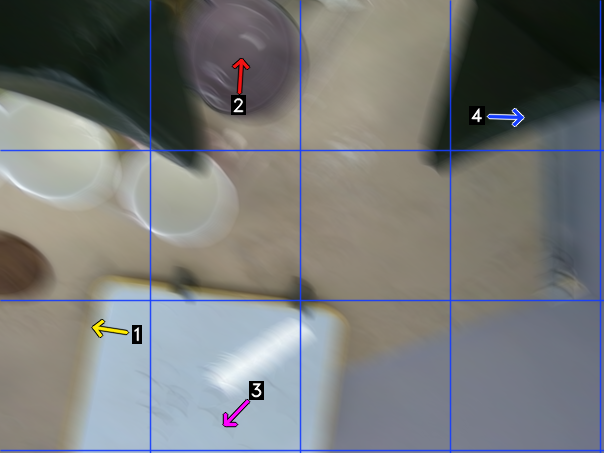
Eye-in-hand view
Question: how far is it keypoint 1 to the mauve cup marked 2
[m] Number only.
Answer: 0.33

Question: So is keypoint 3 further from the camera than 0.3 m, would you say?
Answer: Yes.

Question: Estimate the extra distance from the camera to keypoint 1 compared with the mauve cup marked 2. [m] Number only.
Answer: 0.12

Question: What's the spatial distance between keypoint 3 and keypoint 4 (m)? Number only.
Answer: 0.47

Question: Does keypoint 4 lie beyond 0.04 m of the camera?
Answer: Yes.

